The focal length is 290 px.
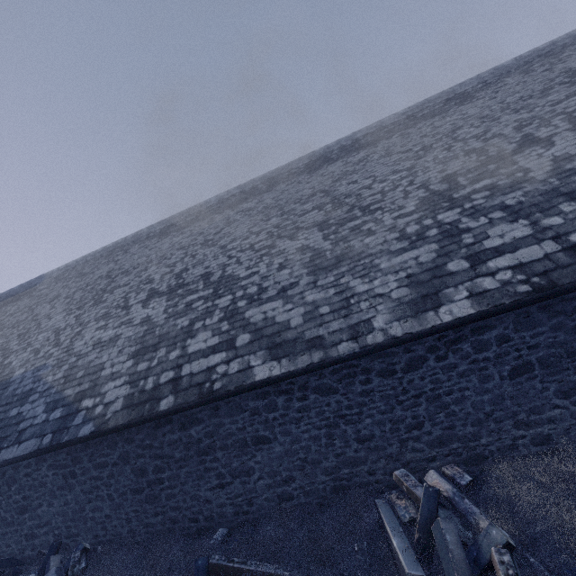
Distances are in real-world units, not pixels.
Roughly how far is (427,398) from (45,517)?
8.87 m

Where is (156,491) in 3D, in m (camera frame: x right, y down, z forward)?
(-2.79, 4.32, 6.10)

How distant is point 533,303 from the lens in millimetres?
4488

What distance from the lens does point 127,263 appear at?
11.5 meters

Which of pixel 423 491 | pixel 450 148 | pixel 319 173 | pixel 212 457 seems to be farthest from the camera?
pixel 319 173

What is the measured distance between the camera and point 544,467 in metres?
4.24

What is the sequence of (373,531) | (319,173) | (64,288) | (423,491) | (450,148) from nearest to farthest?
(423,491) → (373,531) → (450,148) → (319,173) → (64,288)

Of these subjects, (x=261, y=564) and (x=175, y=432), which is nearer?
(x=261, y=564)

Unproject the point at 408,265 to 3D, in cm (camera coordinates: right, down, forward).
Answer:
(243, -46, 582)

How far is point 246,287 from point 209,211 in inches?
234

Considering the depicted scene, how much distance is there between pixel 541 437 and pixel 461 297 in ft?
8.55

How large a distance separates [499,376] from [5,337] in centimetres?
1533

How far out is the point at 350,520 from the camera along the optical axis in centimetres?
463

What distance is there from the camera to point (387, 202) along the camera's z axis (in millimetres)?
7598

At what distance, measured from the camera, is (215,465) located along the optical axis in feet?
19.1

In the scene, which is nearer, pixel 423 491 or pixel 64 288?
pixel 423 491

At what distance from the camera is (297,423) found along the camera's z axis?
5461mm

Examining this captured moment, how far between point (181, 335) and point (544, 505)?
7.06 metres

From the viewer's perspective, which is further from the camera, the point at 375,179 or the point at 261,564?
the point at 375,179

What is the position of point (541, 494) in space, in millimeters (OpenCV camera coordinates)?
(3570, 2911, 4059)

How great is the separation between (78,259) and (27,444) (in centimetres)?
937

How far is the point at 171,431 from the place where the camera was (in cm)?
595

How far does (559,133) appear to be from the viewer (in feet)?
21.9
